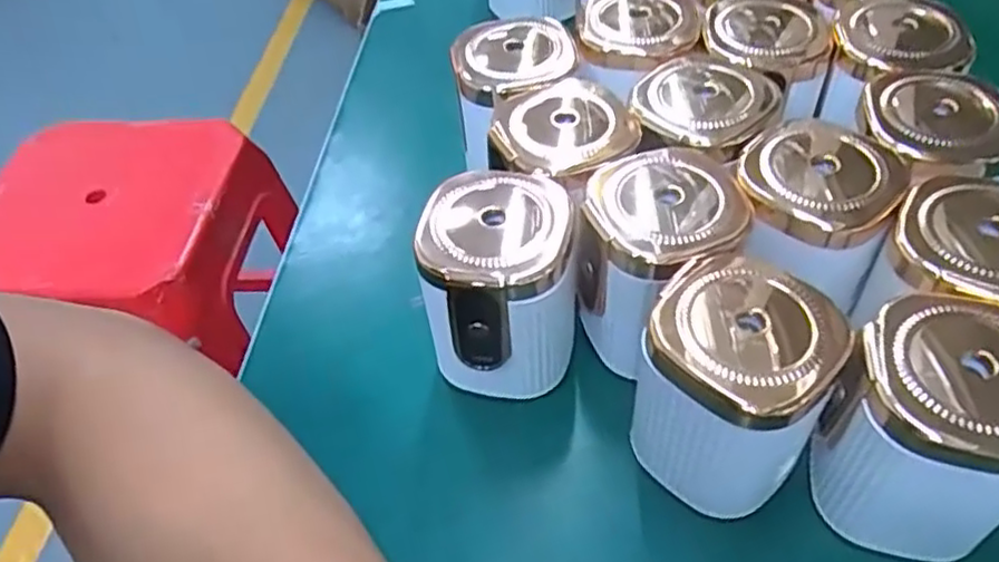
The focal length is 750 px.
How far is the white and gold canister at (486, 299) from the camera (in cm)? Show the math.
Edges: (494, 170), (496, 398)
Physical span ≈ 8.7 cm
Span in pixels = sqrt((496 - 494)^2 + (398 - 170)^2) = 228 px
Depth = focal length * physical span / span in pixels = 750 * 8.7 / 228 = 28.6 cm
